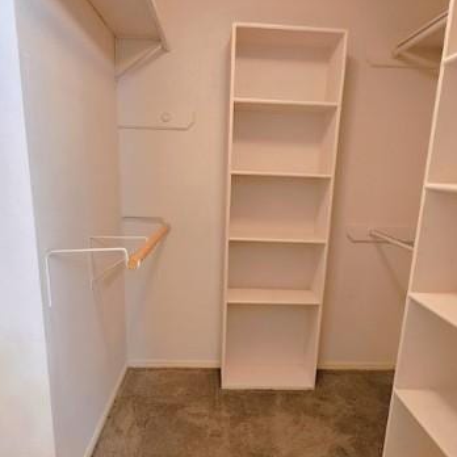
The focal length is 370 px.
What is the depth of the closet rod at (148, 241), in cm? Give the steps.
Edge pixels: (135, 218), (135, 269)
Actual size: about 21.8 cm
Apparent size = 269 - 218 = 51 px
Depth = focal length * actual size / apparent size = 370 * 21.8 / 51 = 158.2 cm
